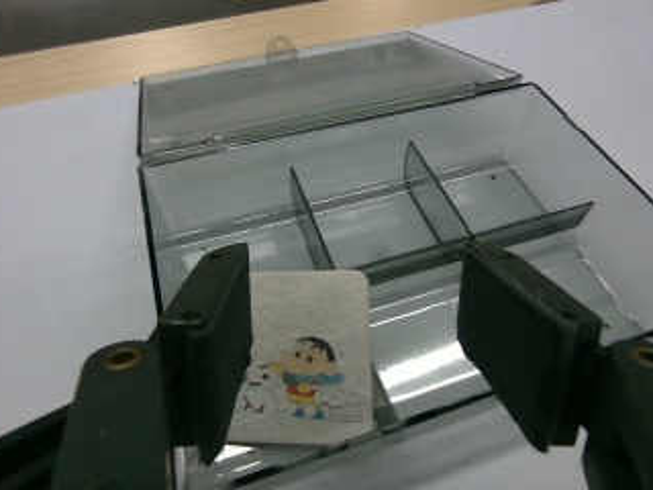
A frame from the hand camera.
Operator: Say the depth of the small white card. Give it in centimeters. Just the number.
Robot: 14.5
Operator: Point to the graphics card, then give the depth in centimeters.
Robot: no graphics card visible
